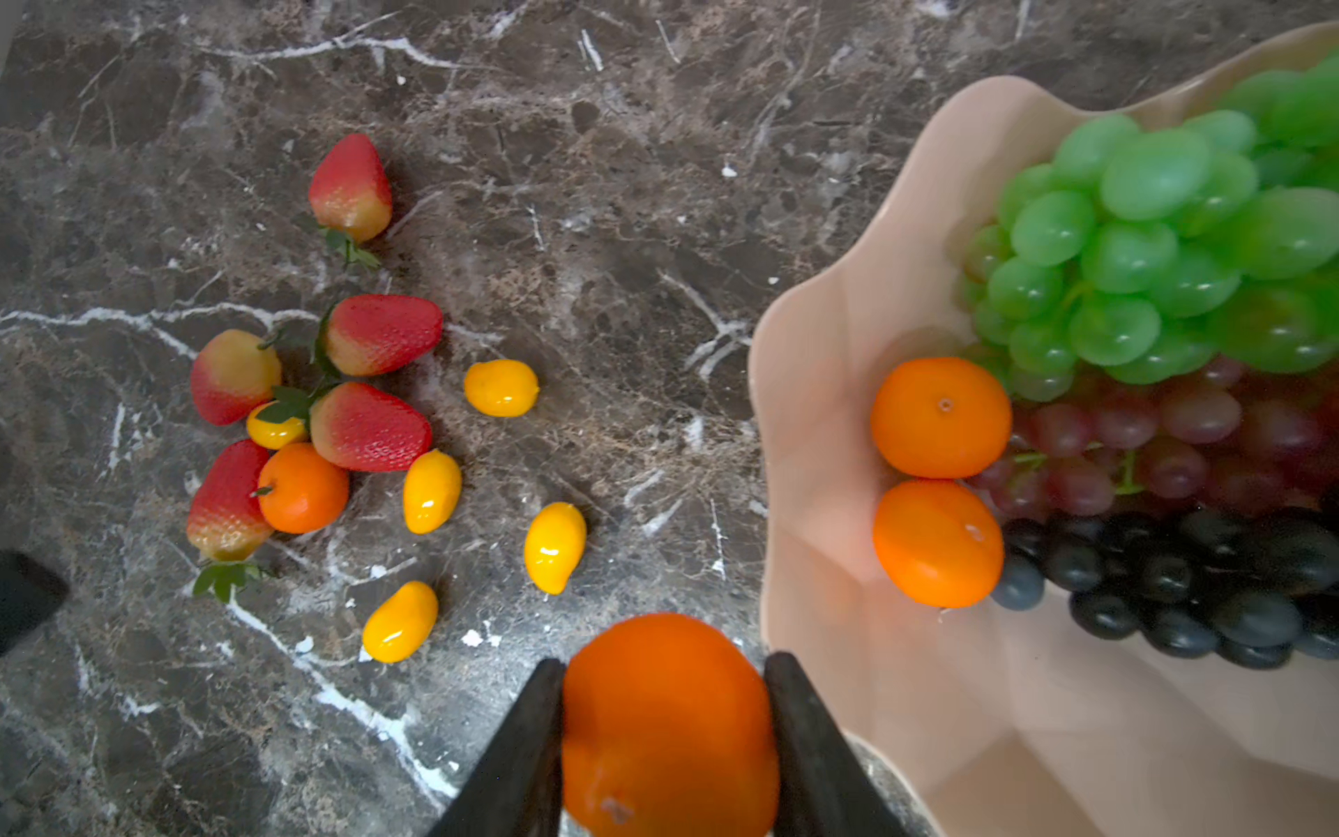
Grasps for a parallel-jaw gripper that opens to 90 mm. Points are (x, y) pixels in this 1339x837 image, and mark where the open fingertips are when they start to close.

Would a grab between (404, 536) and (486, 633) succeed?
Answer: No

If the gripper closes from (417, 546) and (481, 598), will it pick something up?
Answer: No

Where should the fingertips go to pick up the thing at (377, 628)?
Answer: [[389, 582], [446, 654]]

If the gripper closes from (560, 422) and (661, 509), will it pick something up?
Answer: No

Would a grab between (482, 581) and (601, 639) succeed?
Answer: No

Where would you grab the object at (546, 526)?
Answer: [[524, 518], [604, 571]]

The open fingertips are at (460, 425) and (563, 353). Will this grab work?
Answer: Yes

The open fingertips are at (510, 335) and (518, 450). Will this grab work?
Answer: Yes

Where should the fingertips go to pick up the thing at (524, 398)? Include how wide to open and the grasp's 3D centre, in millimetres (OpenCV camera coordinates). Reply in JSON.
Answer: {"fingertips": [[509, 344], [509, 441]], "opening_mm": 47, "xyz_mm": [-82, -10, 240]}

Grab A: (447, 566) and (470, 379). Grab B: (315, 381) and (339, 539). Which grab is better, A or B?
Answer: B

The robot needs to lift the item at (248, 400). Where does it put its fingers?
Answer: [[312, 550], [335, 372]]

